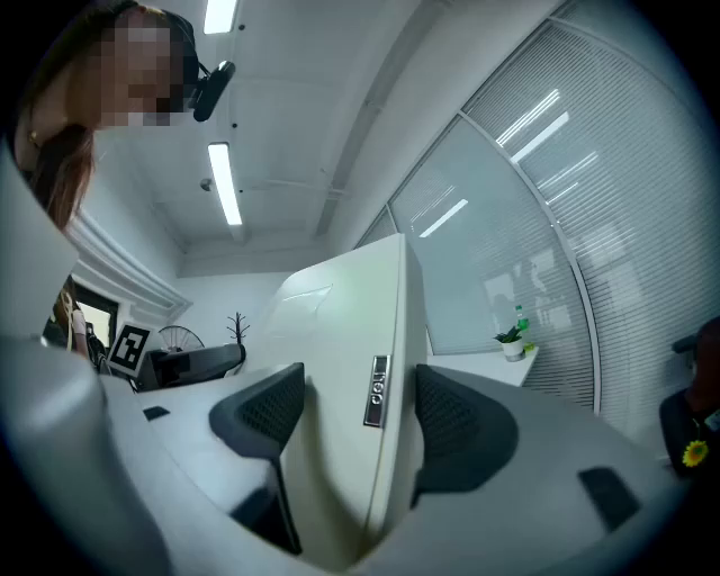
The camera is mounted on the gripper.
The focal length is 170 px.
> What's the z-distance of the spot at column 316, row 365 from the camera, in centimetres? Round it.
Its depth is about 11 cm.
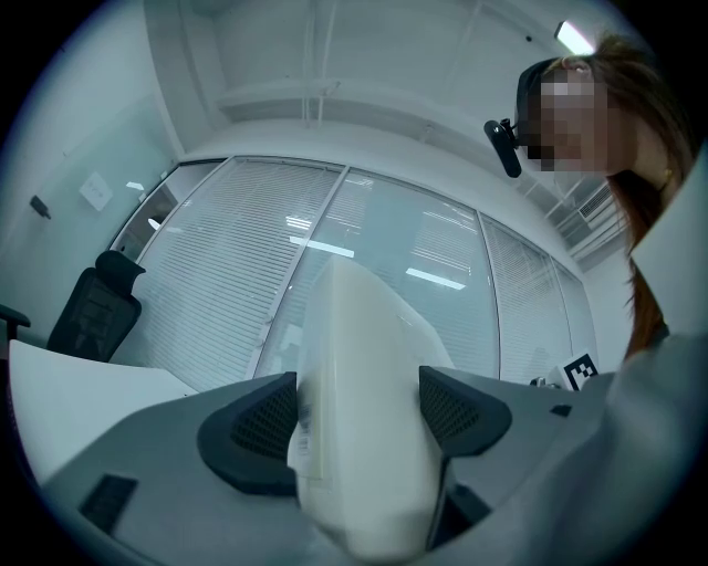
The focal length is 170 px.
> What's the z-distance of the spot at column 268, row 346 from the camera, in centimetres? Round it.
Its depth is about 56 cm.
